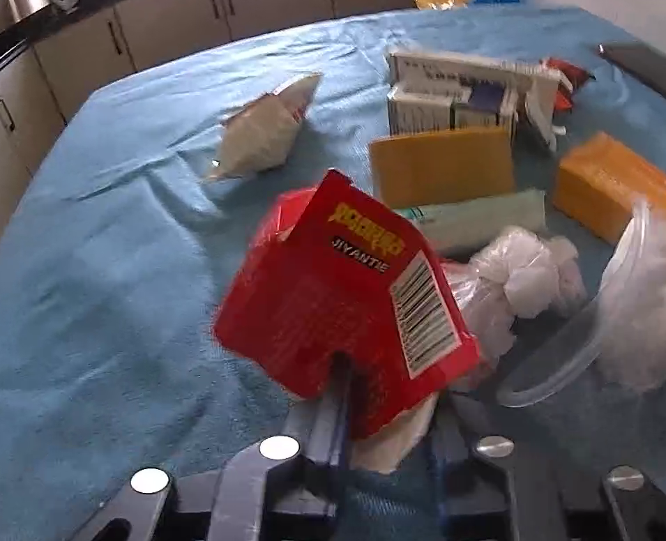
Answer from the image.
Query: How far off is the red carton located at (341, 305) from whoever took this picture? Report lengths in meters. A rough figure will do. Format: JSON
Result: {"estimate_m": 0.12}
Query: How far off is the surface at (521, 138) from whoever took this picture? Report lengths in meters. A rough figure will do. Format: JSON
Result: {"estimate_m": 0.25}
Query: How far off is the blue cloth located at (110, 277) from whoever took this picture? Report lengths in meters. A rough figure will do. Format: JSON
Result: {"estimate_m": 0.23}
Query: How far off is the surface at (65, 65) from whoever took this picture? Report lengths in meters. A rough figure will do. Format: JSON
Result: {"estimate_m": 1.18}
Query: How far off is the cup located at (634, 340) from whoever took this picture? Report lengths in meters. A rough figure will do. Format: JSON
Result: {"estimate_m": 0.12}
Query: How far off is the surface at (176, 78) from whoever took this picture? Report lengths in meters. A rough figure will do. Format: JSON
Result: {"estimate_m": 0.43}
